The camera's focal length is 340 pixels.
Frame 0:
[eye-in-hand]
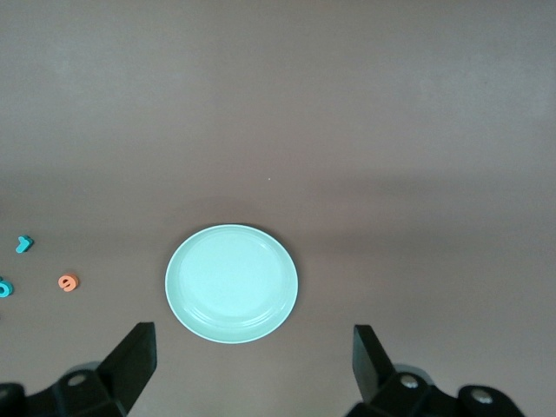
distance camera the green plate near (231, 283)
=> 20.6 inches
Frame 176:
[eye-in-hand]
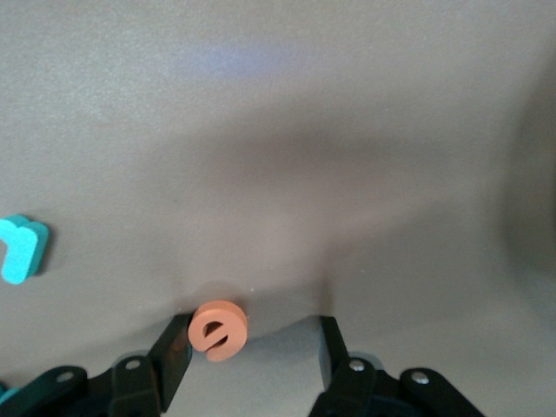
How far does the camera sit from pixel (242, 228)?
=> 5.6 inches
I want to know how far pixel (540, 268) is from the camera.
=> 6.1 inches
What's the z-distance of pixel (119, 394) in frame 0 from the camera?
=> 4.6 inches
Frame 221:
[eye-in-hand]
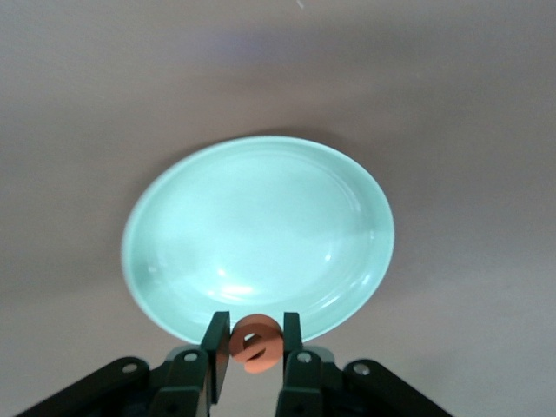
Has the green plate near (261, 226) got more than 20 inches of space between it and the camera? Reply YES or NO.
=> NO
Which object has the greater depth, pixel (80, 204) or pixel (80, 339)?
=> Pixel (80, 339)
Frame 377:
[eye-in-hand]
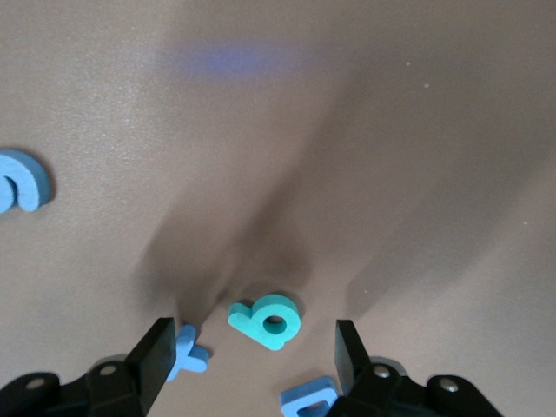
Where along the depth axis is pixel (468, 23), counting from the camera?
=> 5.0 inches
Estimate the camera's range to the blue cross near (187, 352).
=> 6.3 inches
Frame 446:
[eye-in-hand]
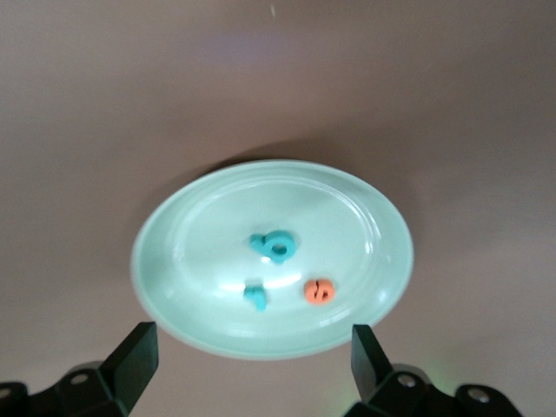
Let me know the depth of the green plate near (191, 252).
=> 9.9 inches
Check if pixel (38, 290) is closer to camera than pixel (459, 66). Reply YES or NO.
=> NO
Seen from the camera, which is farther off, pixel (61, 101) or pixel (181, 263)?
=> Pixel (181, 263)
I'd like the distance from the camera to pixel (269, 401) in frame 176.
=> 6.6 inches
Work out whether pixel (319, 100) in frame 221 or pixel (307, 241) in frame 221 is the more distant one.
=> Pixel (307, 241) in frame 221
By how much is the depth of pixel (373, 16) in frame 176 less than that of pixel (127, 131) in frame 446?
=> 3.0 inches
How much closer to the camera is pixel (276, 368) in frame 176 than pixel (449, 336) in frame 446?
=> 7.2 inches
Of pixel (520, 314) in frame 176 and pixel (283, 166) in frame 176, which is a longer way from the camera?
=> Pixel (520, 314) in frame 176
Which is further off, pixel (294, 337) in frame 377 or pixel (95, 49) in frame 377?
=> Pixel (294, 337) in frame 377
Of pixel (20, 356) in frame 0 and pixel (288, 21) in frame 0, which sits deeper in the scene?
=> Pixel (20, 356) in frame 0
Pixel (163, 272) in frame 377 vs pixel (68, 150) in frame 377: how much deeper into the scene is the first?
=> 0.9 inches
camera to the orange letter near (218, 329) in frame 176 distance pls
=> 5.6 inches
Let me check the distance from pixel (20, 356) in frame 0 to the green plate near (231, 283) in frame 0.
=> 14.7 inches
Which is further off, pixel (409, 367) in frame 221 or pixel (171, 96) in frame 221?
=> Pixel (409, 367) in frame 221
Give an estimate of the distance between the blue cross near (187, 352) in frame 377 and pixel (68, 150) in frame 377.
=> 4.1 inches
